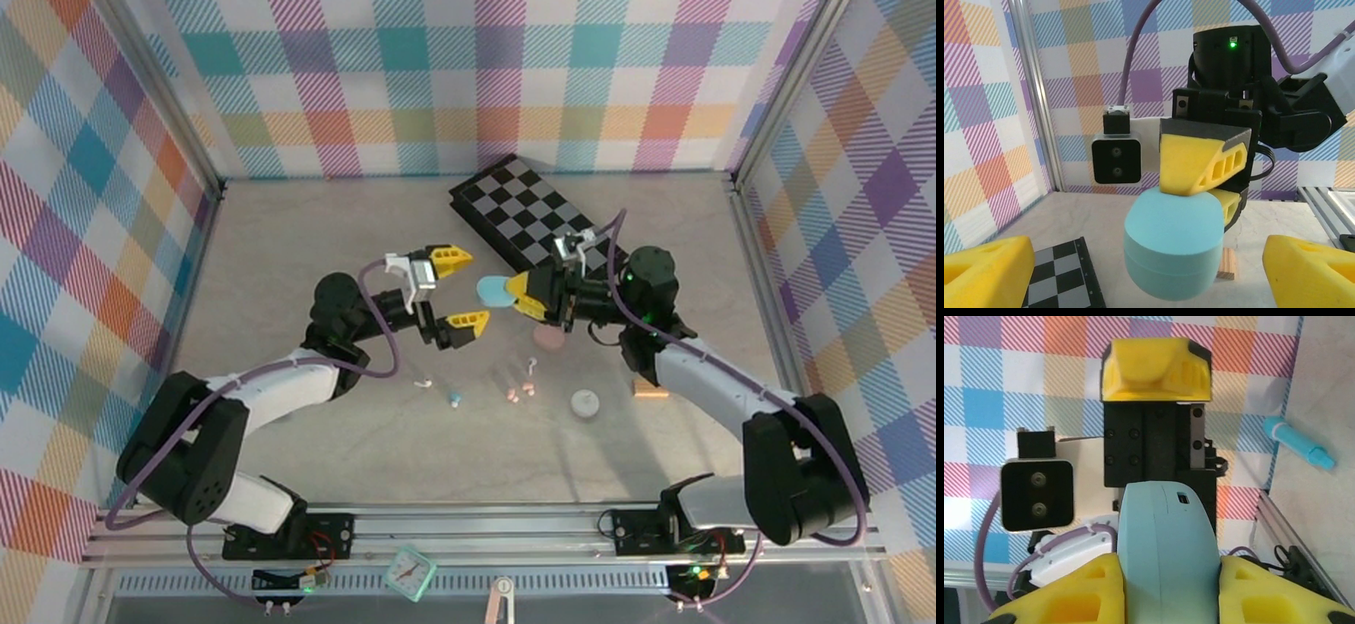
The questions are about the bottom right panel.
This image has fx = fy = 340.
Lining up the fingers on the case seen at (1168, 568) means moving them 0.001 m to the left and 0.012 m up.
